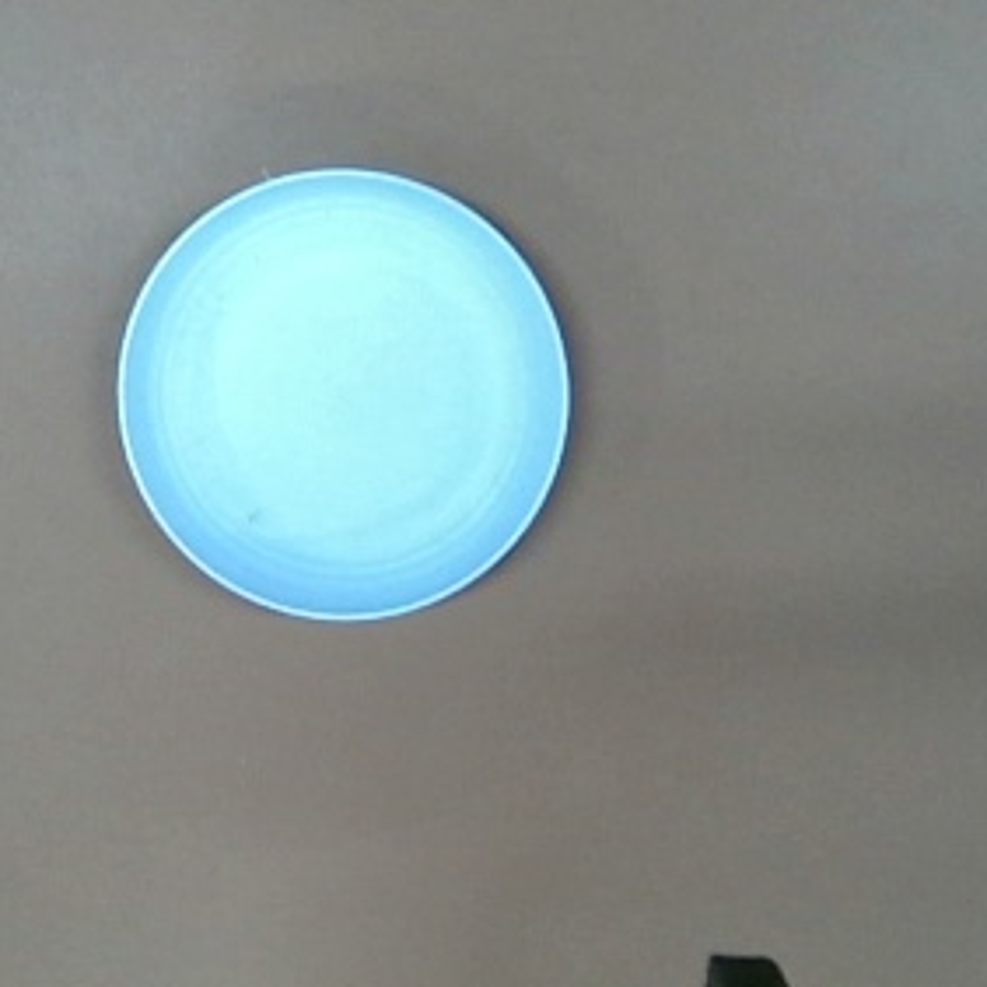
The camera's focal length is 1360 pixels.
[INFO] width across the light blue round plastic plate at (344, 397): 0.199 meters
